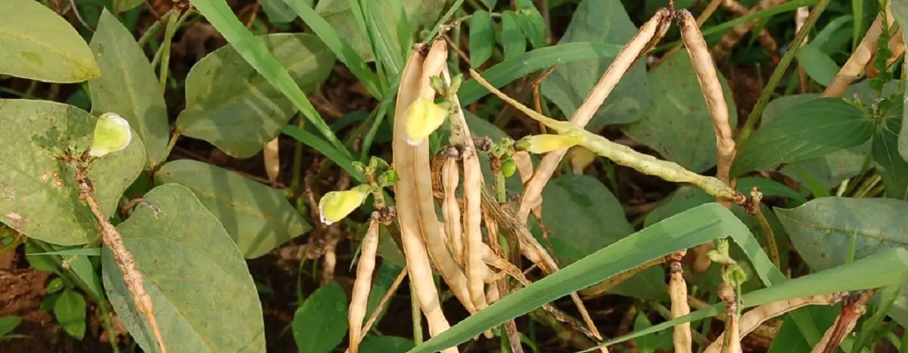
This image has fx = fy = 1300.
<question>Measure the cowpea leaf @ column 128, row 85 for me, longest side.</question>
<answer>9 centimeters</answer>
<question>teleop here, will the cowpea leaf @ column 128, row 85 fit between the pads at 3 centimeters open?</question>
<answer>No</answer>
